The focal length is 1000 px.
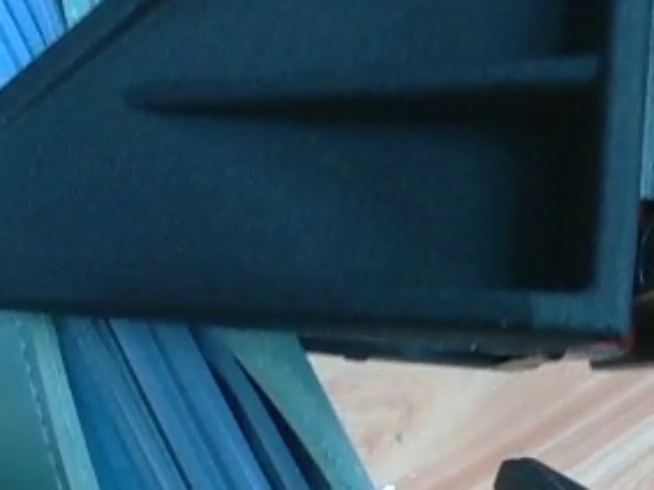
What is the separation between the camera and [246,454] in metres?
0.115

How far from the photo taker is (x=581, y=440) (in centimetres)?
50.8

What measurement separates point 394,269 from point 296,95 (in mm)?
20

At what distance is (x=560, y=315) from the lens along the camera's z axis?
0.299 ft

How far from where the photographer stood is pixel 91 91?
4.15 inches

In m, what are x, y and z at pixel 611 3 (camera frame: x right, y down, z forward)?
(0.025, -0.022, 0.096)

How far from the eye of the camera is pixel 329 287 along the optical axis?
9.9 centimetres

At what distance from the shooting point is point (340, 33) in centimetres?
10.4

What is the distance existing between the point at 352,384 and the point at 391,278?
377 millimetres

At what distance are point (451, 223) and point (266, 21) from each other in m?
0.028

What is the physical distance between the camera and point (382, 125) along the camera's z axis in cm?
10.2

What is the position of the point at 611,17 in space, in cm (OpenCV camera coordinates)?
(2.5, -2.0, 9.6)

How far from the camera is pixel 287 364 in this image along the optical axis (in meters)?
0.112

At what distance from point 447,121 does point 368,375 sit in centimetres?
38.2

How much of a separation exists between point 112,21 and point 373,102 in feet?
0.094

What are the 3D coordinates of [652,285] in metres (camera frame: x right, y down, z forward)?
(0.033, 0.004, 0.105)

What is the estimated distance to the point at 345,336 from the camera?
3.97 inches
